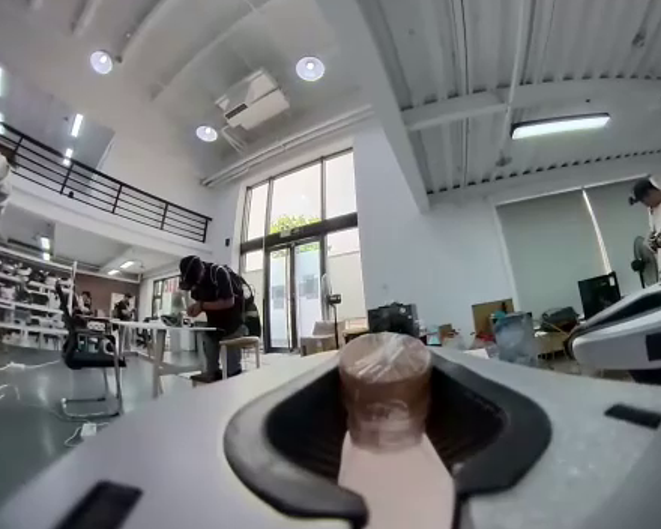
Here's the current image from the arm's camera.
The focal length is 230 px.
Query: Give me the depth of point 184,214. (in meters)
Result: about 5.9 m
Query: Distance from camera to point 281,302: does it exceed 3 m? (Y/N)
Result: Y
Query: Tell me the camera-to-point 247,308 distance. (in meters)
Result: about 2.3 m
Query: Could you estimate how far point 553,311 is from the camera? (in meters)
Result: about 2.4 m
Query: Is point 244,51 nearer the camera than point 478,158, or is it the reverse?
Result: point 478,158
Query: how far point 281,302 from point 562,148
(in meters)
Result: about 6.1 m
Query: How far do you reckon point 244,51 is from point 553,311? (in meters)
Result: about 7.7 m
